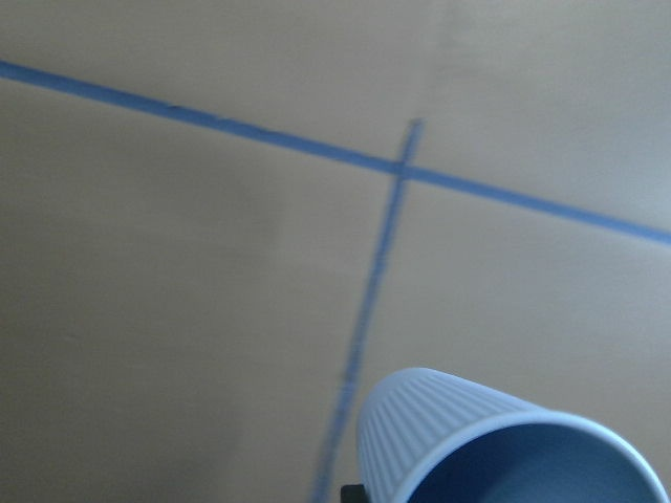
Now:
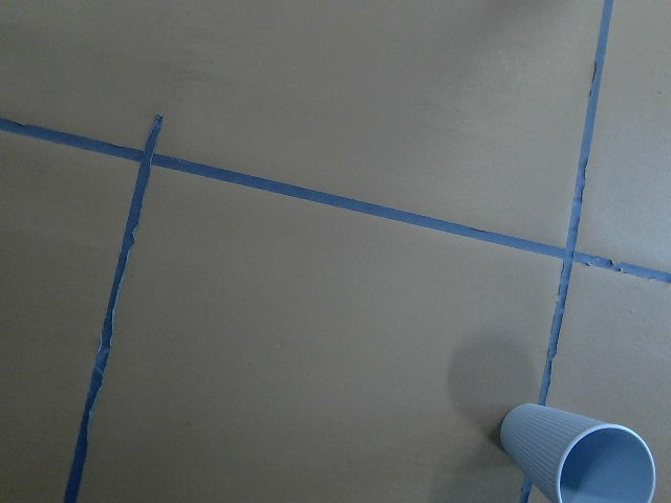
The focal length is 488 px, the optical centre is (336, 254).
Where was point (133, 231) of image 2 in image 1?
[383, 255]
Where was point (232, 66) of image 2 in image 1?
[496, 62]
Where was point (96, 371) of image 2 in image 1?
[341, 407]
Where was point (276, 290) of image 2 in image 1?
[521, 320]
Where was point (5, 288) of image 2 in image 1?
[248, 319]
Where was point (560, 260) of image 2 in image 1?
out of view
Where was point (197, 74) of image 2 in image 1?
[459, 71]
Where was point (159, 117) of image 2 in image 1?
[418, 123]
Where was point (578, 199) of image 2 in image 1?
out of view
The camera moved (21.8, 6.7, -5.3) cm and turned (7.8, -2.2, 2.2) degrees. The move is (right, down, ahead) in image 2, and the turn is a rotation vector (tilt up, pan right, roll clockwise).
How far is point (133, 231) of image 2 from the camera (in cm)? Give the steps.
Same point in image 1: (383, 255)
Lens distortion: small
Without the rotation = (383, 255) rotated by (-7.8, 2.2, -2.2) degrees = (404, 320)
Parallax in x = 404 - 133 = 271 px
Pixels from centre = 404 - 336 = 68 px
Depth = (focal length * move right - pixels from centre * move ahead) / parallax = (488 * 21.8 - 68 * (-5.3)) / 271 = (10638.4 - (-360.4)) / 271 = 10998.8 / 271 = 40.6 cm
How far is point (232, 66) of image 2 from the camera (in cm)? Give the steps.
Same point in image 1: (496, 62)
Lens distortion: small
Without the rotation = (496, 62) rotated by (-7.8, 2.2, -2.2) degrees = (504, 127)
Parallax in x = 504 - 232 = 272 px
Pixels from centre = 504 - 336 = 168 px
Depth = (focal length * move right - pixels from centre * move ahead) / parallax = (488 * 21.8 - 168 * (-5.3)) / 272 = (10638.4 - (-890.4)) / 272 = 11528.8 / 272 = 42.4 cm
